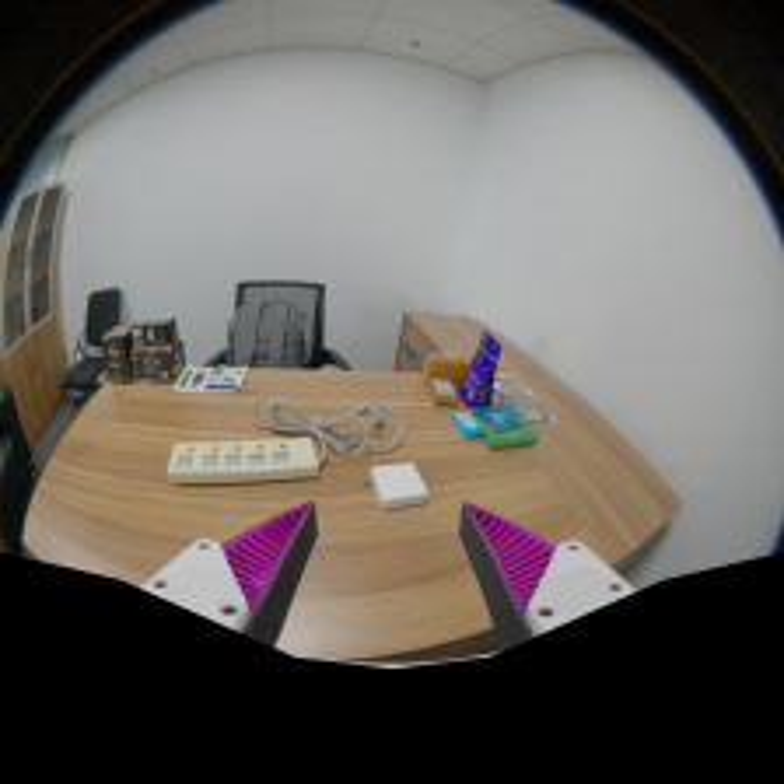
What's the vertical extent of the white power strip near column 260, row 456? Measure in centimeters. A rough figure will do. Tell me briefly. Its top is 4 cm up.
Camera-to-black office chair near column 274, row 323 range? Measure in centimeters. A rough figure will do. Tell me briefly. It's roughly 114 cm from the lens.
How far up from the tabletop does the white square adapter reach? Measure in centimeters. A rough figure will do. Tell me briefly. I'd say 3 cm.
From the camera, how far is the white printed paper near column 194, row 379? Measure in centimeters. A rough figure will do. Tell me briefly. Its depth is about 69 cm.
